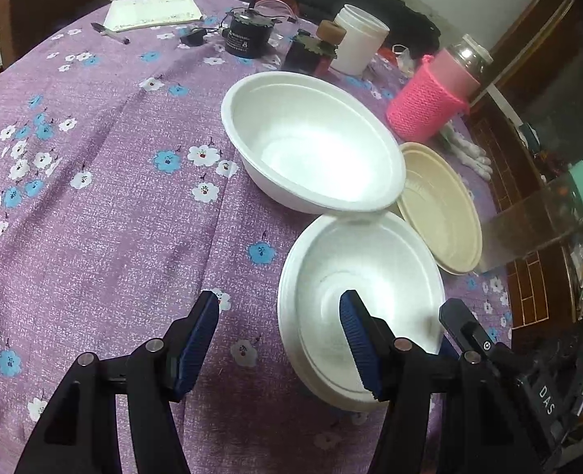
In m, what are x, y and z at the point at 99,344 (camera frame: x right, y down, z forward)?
(-0.117, 0.068, 0.112)

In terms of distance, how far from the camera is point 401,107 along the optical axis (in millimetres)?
286

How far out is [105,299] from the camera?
0.408 feet

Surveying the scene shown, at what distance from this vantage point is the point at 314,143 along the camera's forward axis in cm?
22.8

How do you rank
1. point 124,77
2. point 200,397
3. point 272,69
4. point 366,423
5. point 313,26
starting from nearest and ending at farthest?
point 200,397, point 366,423, point 124,77, point 272,69, point 313,26

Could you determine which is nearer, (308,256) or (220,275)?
(308,256)

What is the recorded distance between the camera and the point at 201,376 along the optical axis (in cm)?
13.2

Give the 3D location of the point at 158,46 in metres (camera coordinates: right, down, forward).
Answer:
(-0.171, -0.250, 0.226)

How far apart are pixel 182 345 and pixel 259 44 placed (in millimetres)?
341

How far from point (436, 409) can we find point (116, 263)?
12.05 inches

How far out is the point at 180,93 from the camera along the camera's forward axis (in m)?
0.204

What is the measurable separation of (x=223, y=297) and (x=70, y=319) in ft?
0.356

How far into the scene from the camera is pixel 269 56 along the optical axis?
28.5 cm

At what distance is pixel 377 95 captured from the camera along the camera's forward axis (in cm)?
34.2

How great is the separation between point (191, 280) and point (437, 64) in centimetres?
34.8

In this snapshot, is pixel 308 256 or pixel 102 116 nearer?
pixel 308 256

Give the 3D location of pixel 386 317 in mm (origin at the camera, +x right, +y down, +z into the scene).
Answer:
(74, 63, 180)

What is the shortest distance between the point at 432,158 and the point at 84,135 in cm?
35.7

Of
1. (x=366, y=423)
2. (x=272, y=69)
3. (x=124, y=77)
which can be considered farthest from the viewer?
(x=272, y=69)

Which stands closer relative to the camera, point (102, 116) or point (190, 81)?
point (102, 116)

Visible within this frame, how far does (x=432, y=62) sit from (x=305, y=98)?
0.191 m

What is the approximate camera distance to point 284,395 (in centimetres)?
14.5

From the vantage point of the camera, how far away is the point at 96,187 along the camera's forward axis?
0.145m
